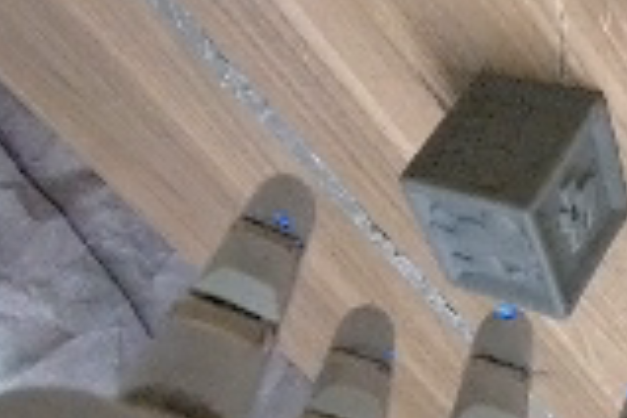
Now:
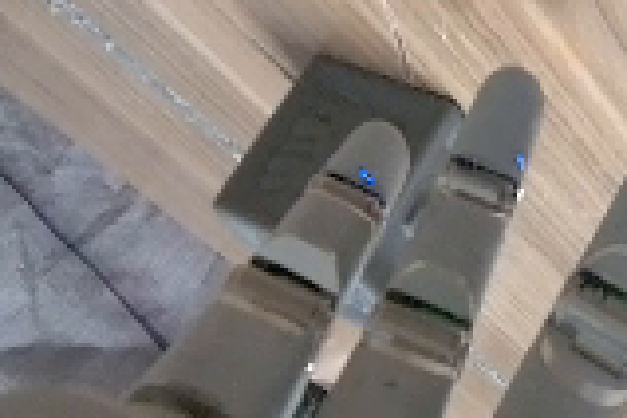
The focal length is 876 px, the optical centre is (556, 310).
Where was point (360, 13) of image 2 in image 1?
[534, 21]
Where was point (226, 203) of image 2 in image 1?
[413, 173]
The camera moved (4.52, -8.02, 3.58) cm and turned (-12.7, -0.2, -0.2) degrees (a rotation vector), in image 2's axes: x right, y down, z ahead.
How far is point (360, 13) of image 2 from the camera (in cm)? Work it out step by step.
Same point in image 1: (534, 21)
Lens distortion: small, but non-square pixels can throw off triangulation
Depth by eye ≈ 22.9 cm
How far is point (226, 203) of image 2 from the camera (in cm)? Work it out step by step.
Same point in image 1: (413, 173)
Lens distortion: small, but non-square pixels can throw off triangulation
Depth by eye ≈ 24.5 cm
